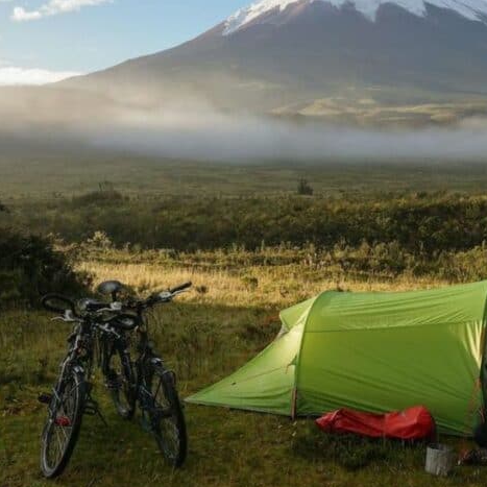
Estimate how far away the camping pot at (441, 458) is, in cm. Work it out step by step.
Edges: (440, 444), (440, 476)
Real size ≈ 27.0 cm
Apparent size = 476 − 444 = 32 px
Focal length ≈ 770 px
Distance = focal length × real size / apparent size = 770 × 27.0 / 32 = 649.7 cm
